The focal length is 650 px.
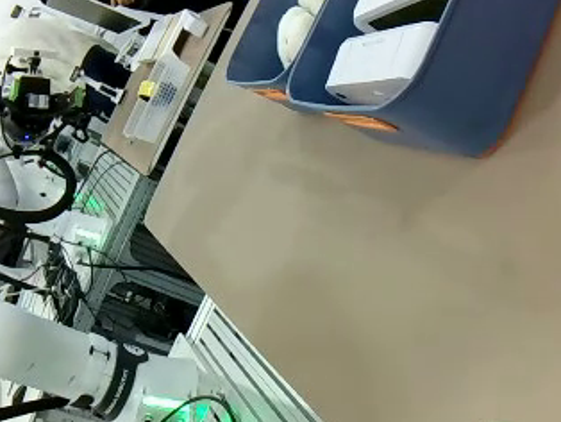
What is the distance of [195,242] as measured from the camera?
0.893 metres

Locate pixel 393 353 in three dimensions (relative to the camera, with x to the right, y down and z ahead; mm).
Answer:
(83, 103, 460)

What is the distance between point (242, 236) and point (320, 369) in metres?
0.272

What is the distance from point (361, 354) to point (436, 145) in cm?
17.1

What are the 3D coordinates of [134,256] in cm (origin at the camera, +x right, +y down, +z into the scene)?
(-52.4, 16.0, 229.1)

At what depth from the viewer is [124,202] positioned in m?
2.160

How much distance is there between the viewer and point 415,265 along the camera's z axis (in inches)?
18.94

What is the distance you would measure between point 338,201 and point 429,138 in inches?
6.52

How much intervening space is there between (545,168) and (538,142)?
0.082 ft

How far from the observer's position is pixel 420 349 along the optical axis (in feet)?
1.439

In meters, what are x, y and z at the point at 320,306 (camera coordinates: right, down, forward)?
(0.036, 0.084, 0.566)

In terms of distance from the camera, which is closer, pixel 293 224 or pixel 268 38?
pixel 293 224

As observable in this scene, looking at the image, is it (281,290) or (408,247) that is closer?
(408,247)

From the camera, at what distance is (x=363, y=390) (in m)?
0.470

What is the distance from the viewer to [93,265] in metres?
2.171

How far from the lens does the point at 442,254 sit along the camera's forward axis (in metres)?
0.461

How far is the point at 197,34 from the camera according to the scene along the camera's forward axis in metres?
2.097

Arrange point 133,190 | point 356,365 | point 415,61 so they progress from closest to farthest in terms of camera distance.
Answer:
point 415,61, point 356,365, point 133,190

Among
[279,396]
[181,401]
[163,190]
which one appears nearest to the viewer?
[279,396]

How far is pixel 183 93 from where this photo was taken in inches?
78.71

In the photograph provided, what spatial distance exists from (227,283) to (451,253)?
14.03 inches

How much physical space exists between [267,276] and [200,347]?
0.492 m

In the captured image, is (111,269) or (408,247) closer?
(408,247)
